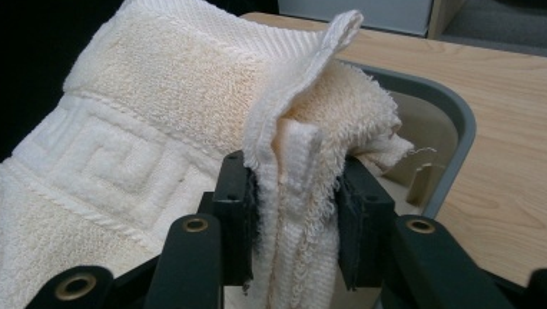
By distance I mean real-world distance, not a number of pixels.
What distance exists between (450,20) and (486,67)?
4.303ft

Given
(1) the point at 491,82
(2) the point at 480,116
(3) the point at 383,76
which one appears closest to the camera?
(3) the point at 383,76

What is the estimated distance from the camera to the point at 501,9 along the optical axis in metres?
1.37

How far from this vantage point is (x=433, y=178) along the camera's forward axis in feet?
0.62

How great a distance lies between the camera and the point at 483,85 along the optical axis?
291 mm

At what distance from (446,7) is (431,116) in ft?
4.39

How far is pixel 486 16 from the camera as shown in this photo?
4.457 feet

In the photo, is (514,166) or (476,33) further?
(476,33)

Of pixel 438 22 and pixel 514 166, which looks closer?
pixel 514 166

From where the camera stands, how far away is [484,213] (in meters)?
0.21

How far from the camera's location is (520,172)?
226 millimetres

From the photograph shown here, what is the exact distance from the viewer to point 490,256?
0.19m

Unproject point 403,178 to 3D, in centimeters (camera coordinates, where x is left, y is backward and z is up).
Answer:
(-9.0, -22.0, -1.7)

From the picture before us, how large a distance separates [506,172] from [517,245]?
0.189ft

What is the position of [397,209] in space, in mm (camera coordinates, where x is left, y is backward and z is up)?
(-84, -215, -38)

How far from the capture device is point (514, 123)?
0.26 metres

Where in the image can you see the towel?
(138,135)

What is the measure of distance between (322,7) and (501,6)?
2.569 ft
